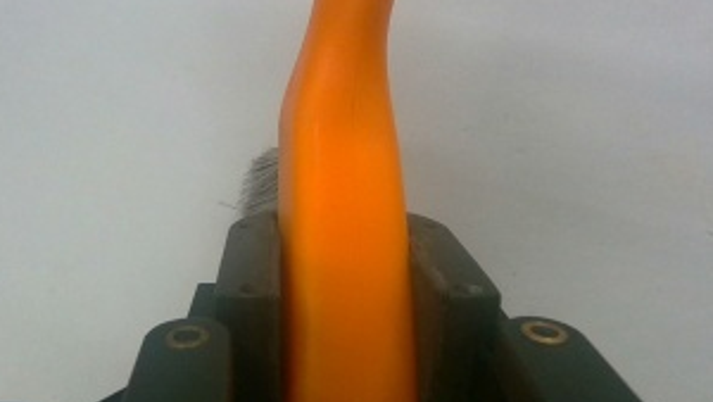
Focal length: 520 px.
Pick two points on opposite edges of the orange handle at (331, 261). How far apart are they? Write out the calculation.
Real span ≈ 2.1 cm
Edge pixels: (284, 261), (407, 261)
Span in the image = 407 - 284 = 123 px
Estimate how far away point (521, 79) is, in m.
0.16
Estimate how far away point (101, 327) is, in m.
0.16
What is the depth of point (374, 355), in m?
0.08
